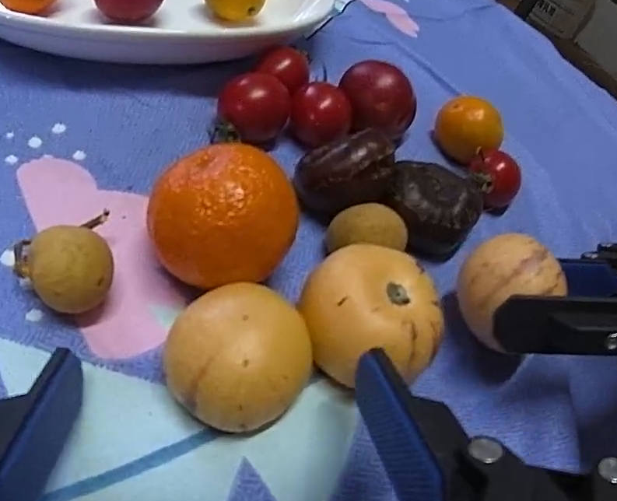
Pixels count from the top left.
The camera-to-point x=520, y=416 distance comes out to 152 millimeters.
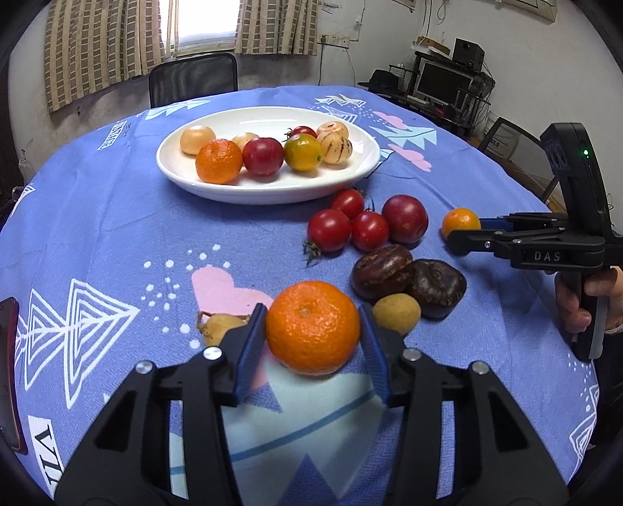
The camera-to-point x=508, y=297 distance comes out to 151 millimeters.
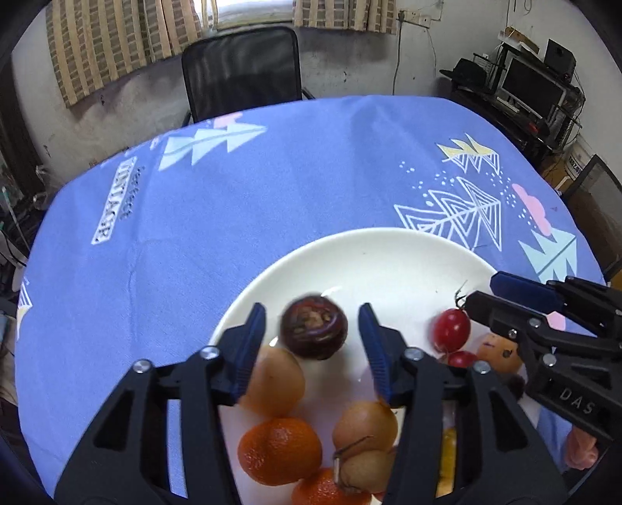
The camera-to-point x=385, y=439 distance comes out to 91 millimeters.
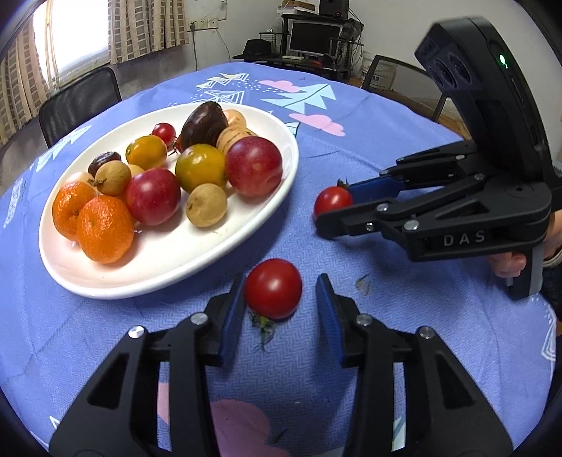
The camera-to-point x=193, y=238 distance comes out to 132 millimeters.
